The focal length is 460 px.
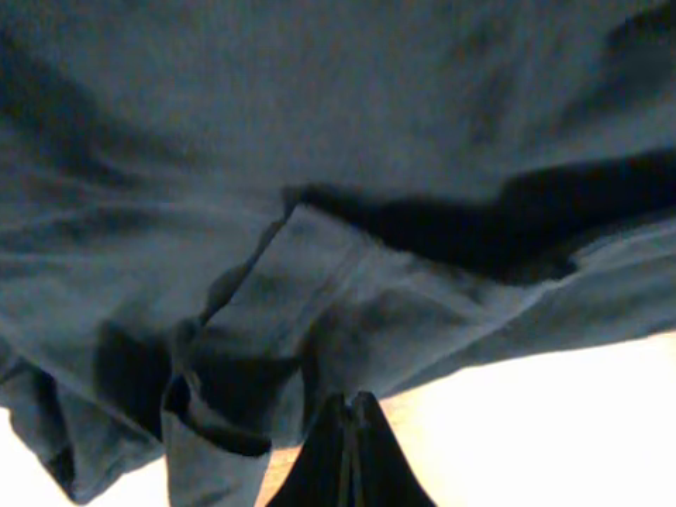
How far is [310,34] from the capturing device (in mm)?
126

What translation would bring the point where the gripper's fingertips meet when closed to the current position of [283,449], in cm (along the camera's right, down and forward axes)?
(-2.5, 4.5, 8.9)

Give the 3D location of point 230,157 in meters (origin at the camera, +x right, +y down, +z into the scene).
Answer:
(-0.032, -0.029, 0.137)

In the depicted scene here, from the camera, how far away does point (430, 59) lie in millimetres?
134

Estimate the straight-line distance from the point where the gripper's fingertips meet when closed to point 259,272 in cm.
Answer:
7.0

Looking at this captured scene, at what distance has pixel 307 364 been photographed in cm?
16.6

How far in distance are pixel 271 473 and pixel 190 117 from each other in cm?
14.2

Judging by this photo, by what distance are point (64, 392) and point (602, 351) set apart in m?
0.209

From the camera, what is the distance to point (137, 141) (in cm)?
13.1

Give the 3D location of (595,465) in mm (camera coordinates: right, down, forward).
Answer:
(129, 106, 221)

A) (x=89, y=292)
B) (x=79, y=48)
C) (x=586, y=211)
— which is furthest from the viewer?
(x=586, y=211)

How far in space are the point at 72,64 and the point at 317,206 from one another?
0.076 meters

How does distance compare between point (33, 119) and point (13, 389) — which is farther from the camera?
point (13, 389)

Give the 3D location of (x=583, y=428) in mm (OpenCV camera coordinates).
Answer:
(116, 83, 210)

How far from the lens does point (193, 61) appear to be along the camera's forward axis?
0.124m

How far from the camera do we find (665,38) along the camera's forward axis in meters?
0.139

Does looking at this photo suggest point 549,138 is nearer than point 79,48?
No

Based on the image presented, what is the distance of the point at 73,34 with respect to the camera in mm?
117

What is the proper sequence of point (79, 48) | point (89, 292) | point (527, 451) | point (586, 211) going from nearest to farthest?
1. point (79, 48)
2. point (89, 292)
3. point (586, 211)
4. point (527, 451)

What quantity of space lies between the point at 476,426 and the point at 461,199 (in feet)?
0.344

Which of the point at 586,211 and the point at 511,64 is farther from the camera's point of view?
the point at 586,211

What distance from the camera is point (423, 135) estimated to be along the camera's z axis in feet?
0.474

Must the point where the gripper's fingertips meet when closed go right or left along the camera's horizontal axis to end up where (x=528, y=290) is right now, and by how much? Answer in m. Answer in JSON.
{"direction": "right", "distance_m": 0.062}

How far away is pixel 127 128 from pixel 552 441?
0.217m

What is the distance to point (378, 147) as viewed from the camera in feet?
0.475

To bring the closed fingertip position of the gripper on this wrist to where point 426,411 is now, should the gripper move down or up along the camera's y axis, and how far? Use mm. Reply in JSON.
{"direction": "down", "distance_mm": 33}

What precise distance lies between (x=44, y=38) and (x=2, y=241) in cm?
5.5
